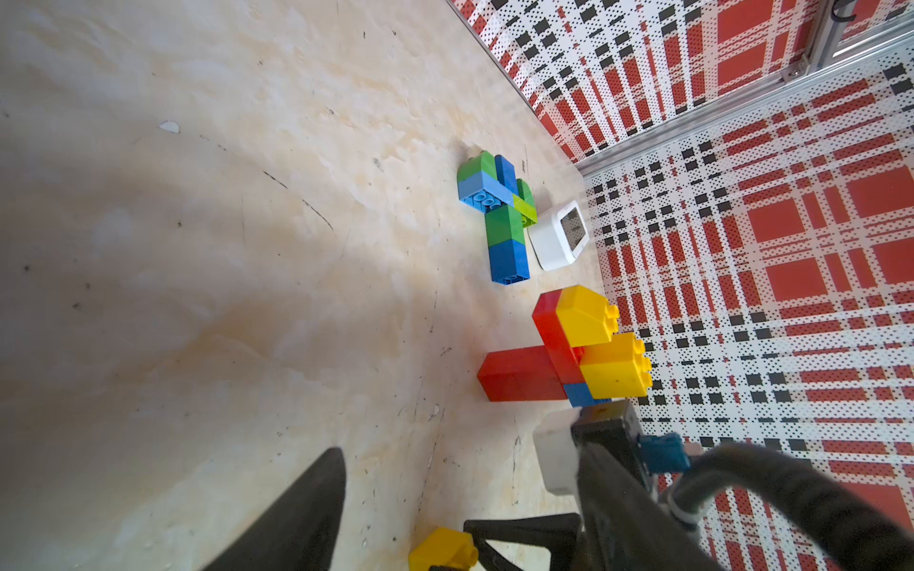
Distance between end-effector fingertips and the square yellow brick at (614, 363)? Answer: ~17.4 cm.
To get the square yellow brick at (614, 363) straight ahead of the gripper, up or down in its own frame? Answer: Down.
